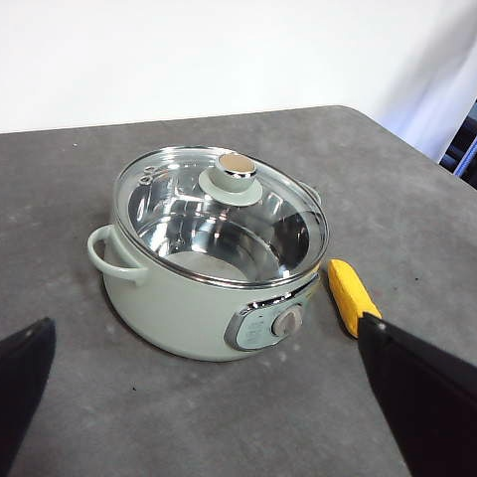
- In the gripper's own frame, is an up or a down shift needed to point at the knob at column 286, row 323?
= down
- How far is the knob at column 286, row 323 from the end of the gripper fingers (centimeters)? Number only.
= 33.3
